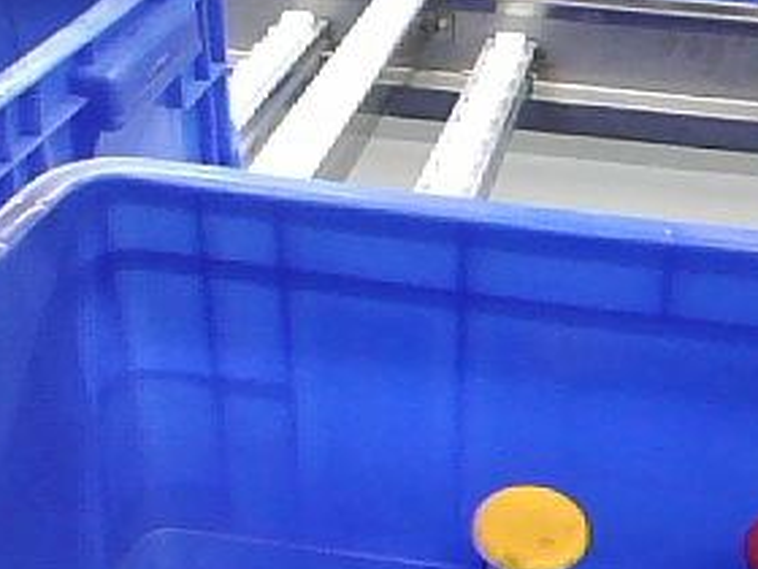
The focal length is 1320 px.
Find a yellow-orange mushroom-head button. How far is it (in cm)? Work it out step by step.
Pixel: (529, 527)
Edge pixels: (475, 532), (588, 532)
Span in pixels = 588 − 475 = 113 px
Real span ≈ 3.7 cm
Distance = focal length × real span / span in pixels = 1320 × 3.7 / 113 = 43.2 cm
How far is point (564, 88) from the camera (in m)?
1.056
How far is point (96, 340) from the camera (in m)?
0.462
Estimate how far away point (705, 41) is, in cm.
101.3
